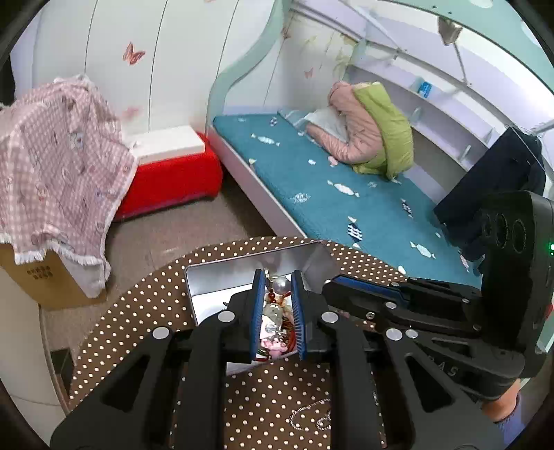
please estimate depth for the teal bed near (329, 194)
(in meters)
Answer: 0.934
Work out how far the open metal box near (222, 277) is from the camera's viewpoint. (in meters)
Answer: 0.198
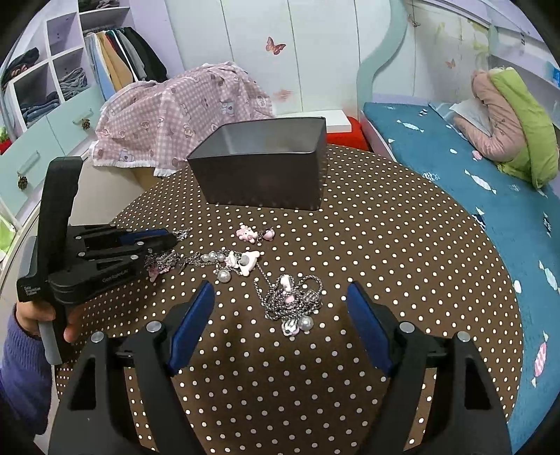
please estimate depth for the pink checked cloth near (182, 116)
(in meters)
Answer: 0.661
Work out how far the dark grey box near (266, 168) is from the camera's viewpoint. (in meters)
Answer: 0.200
